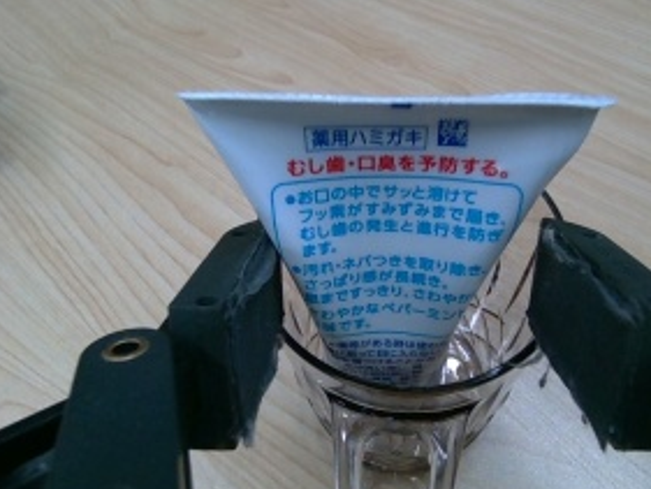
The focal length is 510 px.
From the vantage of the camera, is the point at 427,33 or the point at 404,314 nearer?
the point at 404,314

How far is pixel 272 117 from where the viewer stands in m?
0.067

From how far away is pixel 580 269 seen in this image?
0.265 ft

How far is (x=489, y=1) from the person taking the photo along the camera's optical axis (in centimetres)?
35.8

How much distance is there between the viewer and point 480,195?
6.9 cm

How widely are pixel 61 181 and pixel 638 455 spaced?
0.308 meters

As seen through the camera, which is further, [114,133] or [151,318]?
[114,133]

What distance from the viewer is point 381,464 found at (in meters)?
0.181

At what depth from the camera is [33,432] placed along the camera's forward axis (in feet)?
0.219

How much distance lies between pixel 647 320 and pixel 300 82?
28.8 centimetres

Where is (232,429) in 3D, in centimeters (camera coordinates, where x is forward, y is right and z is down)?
(7.6, -1.3, 2.7)

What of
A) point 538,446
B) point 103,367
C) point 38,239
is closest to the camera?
point 103,367

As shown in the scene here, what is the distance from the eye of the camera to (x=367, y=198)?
7.2cm

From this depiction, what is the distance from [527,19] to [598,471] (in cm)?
29.5

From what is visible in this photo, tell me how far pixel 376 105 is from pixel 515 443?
6.49 inches

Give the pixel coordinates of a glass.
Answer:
(404,418)

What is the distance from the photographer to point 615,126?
272 millimetres

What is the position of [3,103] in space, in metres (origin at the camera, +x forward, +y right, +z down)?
(0.341, -0.207, -0.092)
